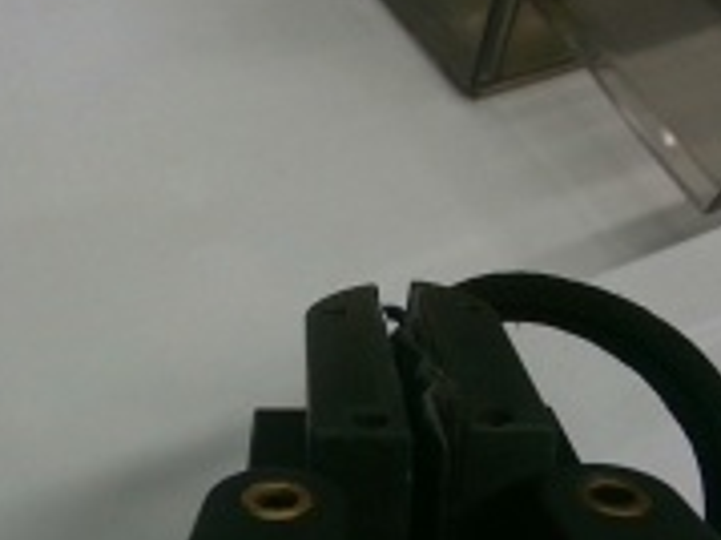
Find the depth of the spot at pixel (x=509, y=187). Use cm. 22.6 centimetres
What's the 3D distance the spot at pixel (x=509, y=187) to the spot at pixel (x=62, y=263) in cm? 11.1 centimetres
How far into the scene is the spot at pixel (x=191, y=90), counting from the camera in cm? 23.5 centimetres
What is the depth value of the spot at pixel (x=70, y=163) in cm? 21.4 centimetres
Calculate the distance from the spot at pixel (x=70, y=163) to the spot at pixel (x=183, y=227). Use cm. 3.5 centimetres
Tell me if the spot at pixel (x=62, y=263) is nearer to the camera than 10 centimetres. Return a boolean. false
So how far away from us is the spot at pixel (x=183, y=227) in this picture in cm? 20.6 centimetres
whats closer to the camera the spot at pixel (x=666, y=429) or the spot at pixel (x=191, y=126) the spot at pixel (x=666, y=429)
